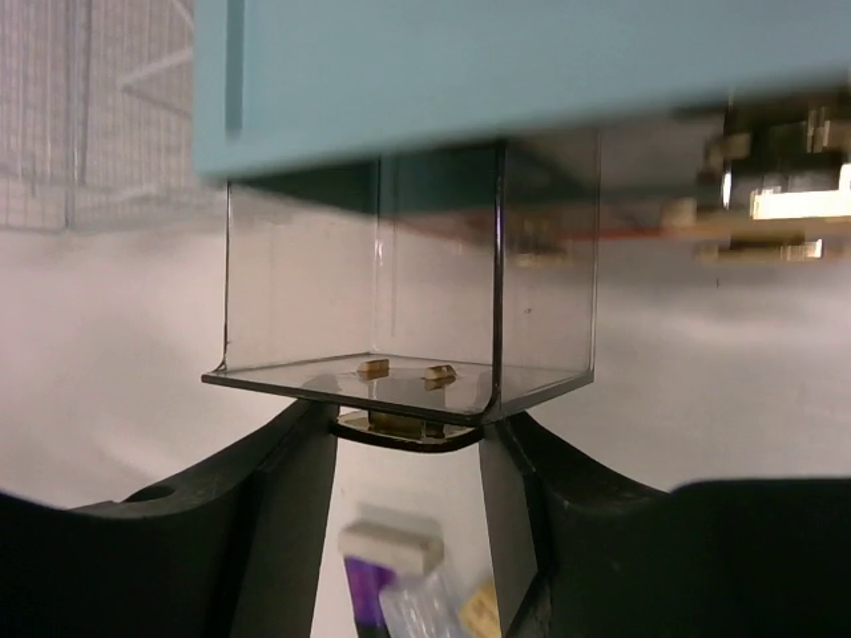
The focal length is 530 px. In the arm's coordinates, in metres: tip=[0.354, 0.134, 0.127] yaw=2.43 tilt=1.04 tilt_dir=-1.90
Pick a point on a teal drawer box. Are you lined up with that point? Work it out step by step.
Teal drawer box: pixel (532, 68)
Spot straight below the gripper: (409, 390)
Offset right in the picture ≈ 0.057 m
Offset up in the picture ≈ 0.055 m
Picture right, in the arm's axes = (cos(yaw), sin(yaw)) = (cos(2.43), sin(2.43)) = (-0.757, 0.653)
Picture up, in the arm's axes = (-sin(yaw), cos(yaw)) = (-0.653, -0.757)
Move = offset right · picture right + offset up · picture up = 0.057 · (-0.757, 0.653) + 0.055 · (-0.653, -0.757) = (-0.079, -0.004) m
Goal = tip + move = (0.354, 0.134) + (-0.079, -0.004) = (0.275, 0.130) m
Length of the move = √((-0.079)² + (-0.004)²) = 0.079 m
Lined up (within 0.02 m)? 0.079 ≥ 0.02, so no
